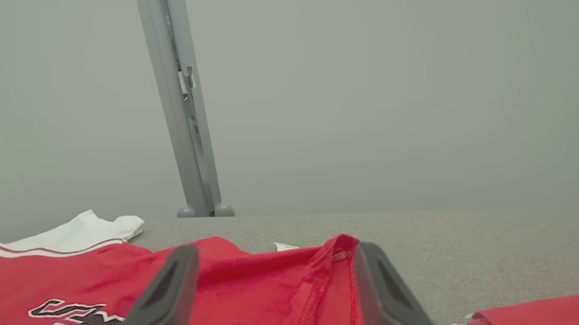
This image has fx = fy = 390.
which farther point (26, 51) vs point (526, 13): Point (26, 51).
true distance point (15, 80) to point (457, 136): 79.3 cm.
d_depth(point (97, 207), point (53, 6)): 13.1 cm.
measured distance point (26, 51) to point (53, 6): 10.3 cm.
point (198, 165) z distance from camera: 75.6 cm.
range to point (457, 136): 67.0 cm.
